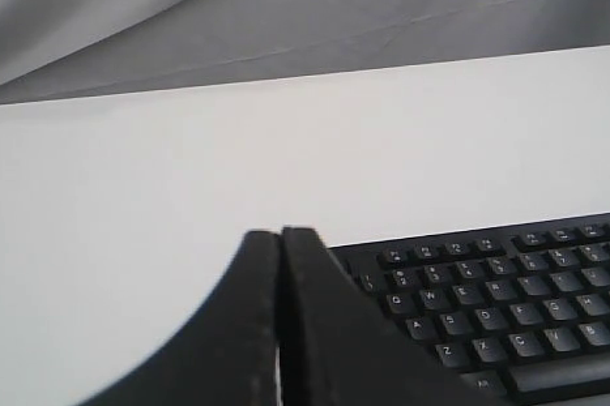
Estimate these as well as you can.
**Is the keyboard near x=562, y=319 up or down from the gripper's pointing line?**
Go down.

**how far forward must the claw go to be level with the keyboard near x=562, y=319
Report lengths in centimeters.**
Estimated 17.8 cm.

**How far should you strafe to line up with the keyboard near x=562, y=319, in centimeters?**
It comes to 14.6 cm to the right.

